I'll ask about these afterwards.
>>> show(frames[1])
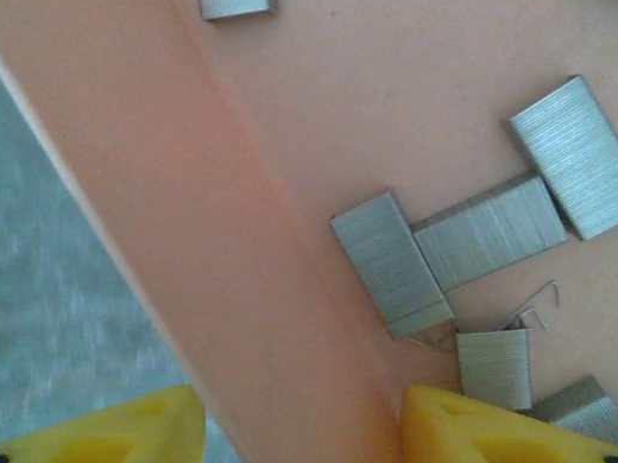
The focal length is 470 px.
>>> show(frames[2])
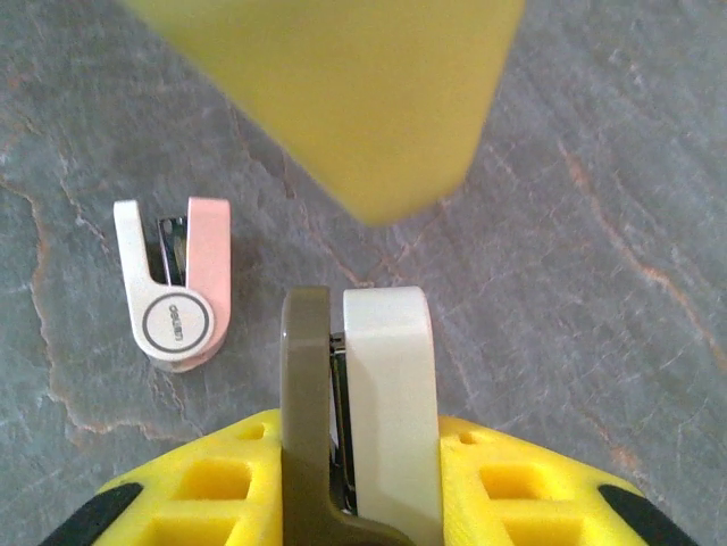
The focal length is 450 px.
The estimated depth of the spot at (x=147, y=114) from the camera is 0.20 meters.
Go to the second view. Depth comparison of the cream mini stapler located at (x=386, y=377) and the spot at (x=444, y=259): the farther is the spot at (x=444, y=259).
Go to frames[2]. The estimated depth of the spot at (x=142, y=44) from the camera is 0.22 meters.
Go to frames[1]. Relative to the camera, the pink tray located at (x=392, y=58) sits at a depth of 0.08 meters.
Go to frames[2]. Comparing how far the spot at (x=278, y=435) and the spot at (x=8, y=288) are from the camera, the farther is the spot at (x=8, y=288).
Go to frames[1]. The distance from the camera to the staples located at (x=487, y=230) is 0.08 meters.
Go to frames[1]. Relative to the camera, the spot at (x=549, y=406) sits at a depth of 0.09 meters.
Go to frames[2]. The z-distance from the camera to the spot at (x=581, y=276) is 0.25 meters.
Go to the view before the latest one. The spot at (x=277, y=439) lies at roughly 0.06 meters from the camera.
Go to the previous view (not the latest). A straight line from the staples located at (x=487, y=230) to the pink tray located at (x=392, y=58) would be 0.03 meters long.
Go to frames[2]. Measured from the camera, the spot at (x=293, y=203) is 0.21 meters away.
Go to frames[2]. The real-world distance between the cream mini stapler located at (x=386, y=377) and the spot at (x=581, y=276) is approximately 0.21 meters.
